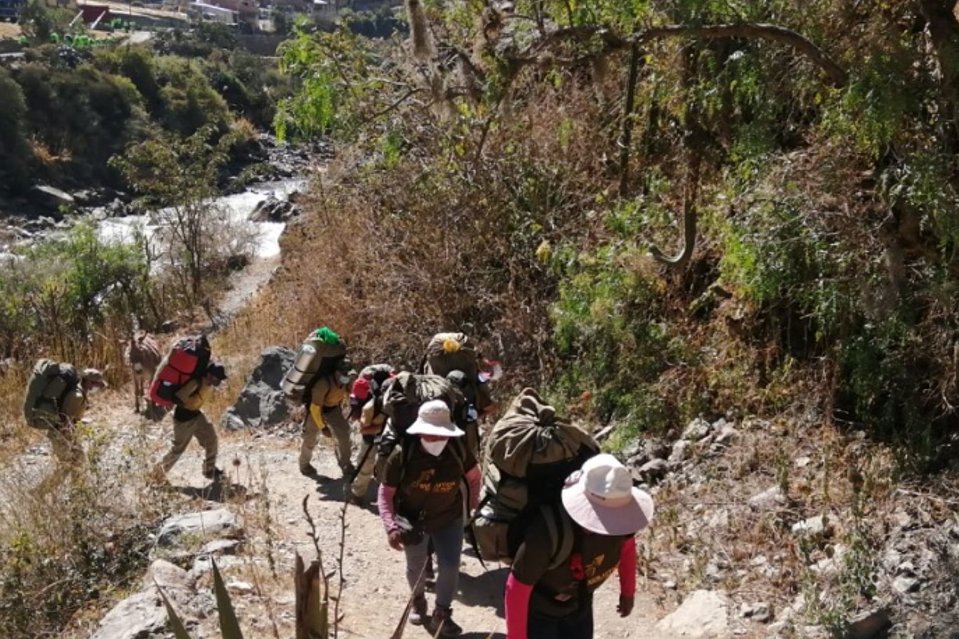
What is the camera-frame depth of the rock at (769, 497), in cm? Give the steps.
Edges: (749, 506), (782, 490)
Physical size across the view: about 24.1 cm
Apparent size = sqrt((782 - 749)^2 + (506 - 490)^2) = 37 px
Focal length: about 950 px
Distance from the camera = focal length * physical size / apparent size = 950 * 24.1 / 37 = 618.8 cm
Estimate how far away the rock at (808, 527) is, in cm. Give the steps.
Edges: (791, 529), (830, 524)
Physical size across the view: about 24.1 cm
Apparent size = sqrt((830 - 791)^2 + (529 - 524)^2) = 39 px
Distance from the camera = focal length * physical size / apparent size = 950 * 24.1 / 39 = 587.1 cm
